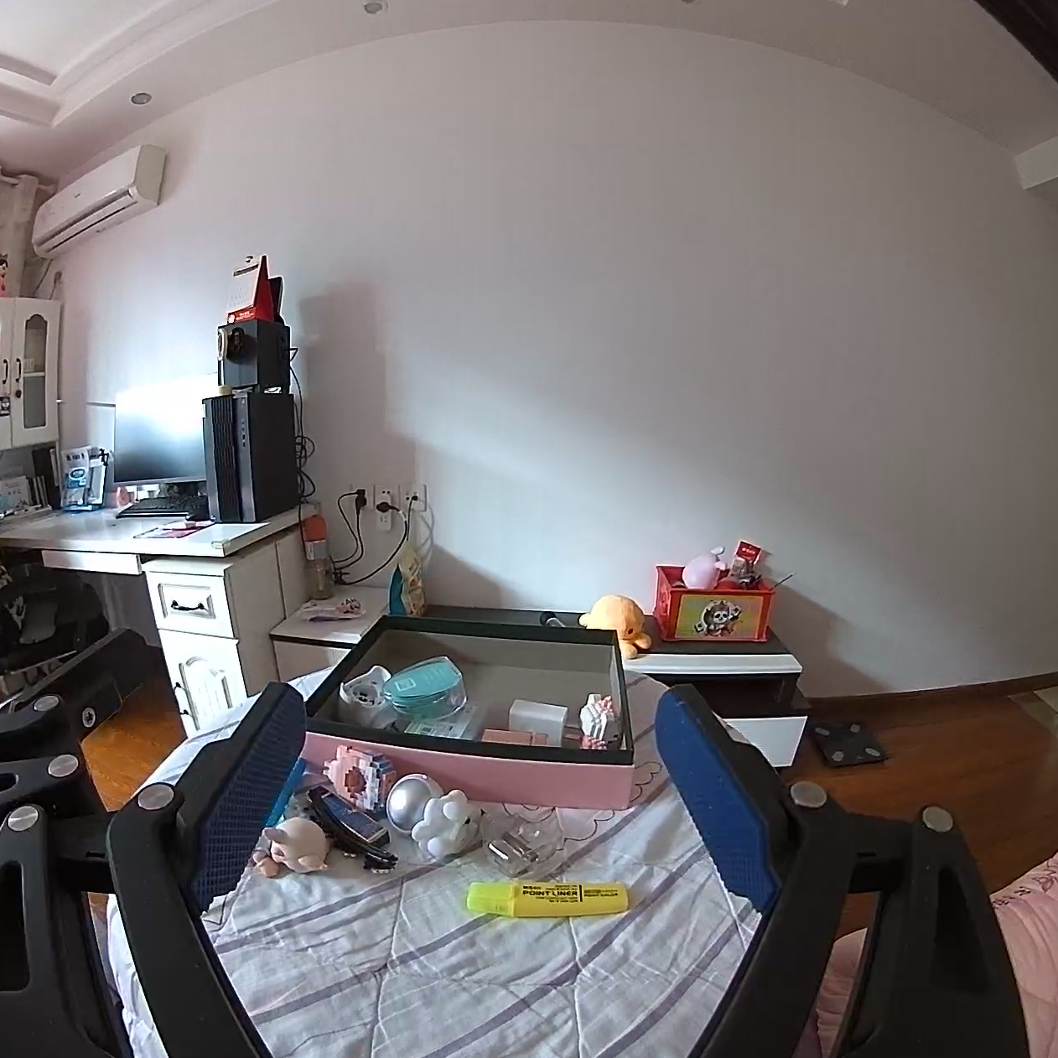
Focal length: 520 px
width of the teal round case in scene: 7 centimetres.
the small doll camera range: 29 centimetres.
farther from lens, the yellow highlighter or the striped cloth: The yellow highlighter.
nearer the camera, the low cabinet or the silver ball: The silver ball.
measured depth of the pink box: 38 centimetres.
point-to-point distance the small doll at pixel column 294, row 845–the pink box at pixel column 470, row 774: 15 centimetres.
